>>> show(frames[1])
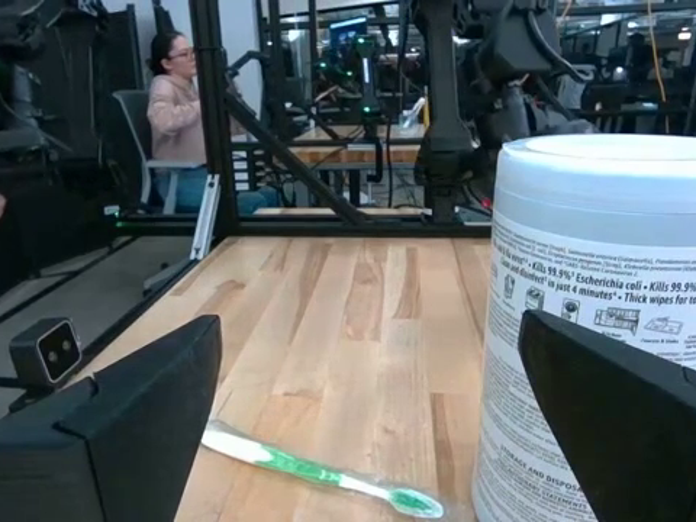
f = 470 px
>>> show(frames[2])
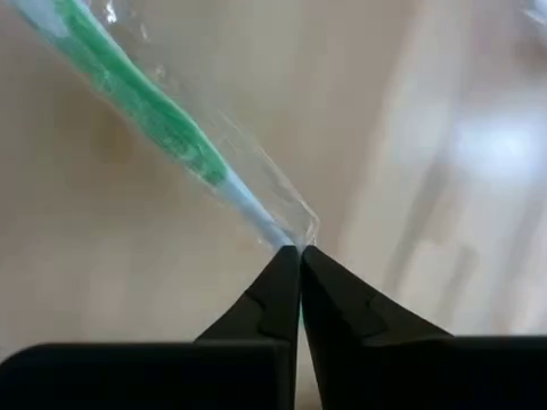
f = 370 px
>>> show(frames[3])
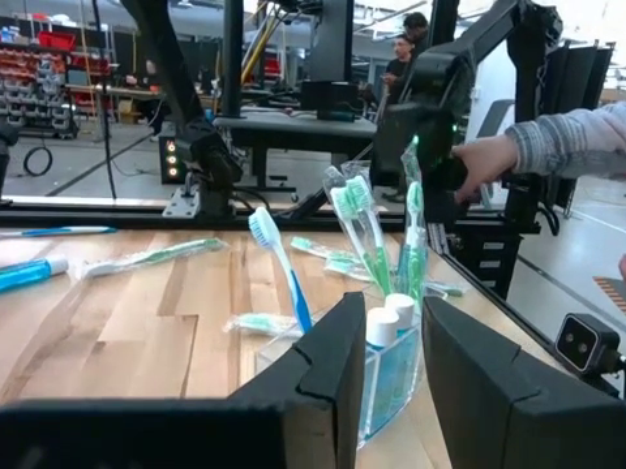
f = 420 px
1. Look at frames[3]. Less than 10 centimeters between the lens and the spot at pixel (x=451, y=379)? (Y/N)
Y.
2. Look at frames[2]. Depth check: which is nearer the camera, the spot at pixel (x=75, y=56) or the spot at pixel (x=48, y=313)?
Going with the spot at pixel (x=75, y=56).
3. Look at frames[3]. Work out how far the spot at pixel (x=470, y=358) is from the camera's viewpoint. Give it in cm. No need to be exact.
The spot at pixel (x=470, y=358) sits about 7 centimeters away.
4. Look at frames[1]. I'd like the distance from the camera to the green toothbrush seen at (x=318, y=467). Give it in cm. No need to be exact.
It's roughly 31 centimeters from the lens.
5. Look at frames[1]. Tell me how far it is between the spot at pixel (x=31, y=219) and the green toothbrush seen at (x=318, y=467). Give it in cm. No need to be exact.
About 336 centimeters.
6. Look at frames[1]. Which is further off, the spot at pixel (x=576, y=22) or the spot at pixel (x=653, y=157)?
The spot at pixel (x=576, y=22) is deeper.
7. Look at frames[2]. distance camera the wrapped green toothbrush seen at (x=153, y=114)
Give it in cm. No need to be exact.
It's roughly 11 centimeters from the lens.
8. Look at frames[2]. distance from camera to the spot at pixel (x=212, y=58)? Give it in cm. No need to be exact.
The spot at pixel (x=212, y=58) sits about 11 centimeters away.
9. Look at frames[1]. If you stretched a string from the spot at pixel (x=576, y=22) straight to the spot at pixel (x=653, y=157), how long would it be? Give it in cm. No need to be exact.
The distance is about 483 centimeters.
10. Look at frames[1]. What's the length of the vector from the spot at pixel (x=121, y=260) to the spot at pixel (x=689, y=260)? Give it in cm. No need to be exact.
roughly 363 centimeters
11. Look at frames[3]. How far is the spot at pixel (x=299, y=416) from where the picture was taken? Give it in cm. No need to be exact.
Roughly 4 centimeters.
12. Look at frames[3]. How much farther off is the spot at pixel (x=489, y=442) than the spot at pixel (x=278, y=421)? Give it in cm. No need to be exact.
About 3 centimeters further away.
